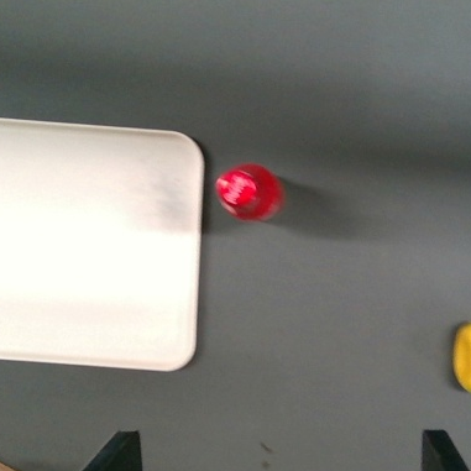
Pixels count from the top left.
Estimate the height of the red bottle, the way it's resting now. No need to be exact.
Approximately 182 mm.

